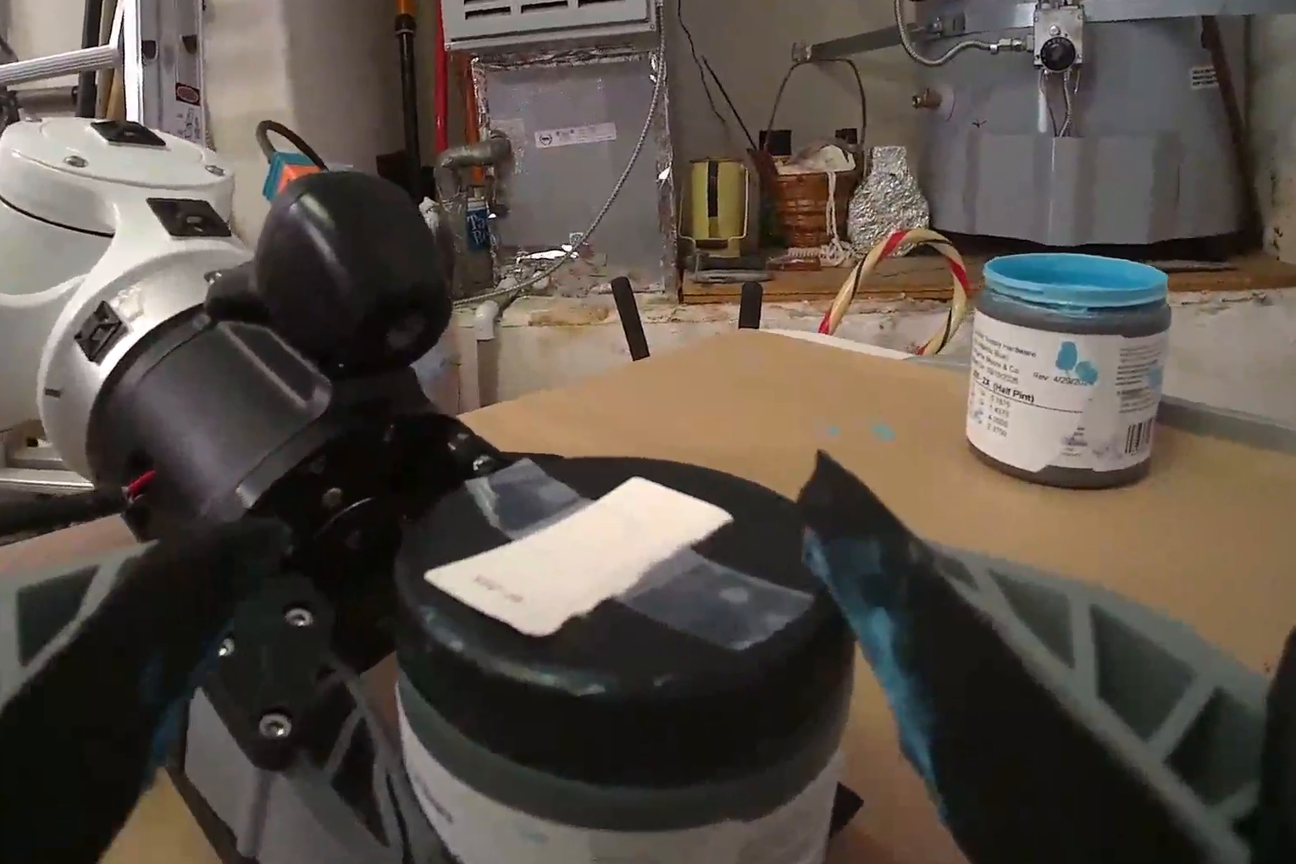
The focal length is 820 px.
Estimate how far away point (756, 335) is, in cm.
50.9
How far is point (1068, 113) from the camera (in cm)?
129.9
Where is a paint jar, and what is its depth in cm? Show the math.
Position in the image: (1068, 324)
Edges: (972, 357), (1162, 381)
Apparent size = √((1162 - 972)² + (381 - 357)²) = 192 px
Actual size ≈ 7.0 cm
Depth = focal length · actual size / apparent size = 820 · 7.0 / 192 = 29.9 cm
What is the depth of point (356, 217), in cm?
16.3
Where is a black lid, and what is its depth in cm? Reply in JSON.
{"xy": [632, 703], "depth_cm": 9.3}
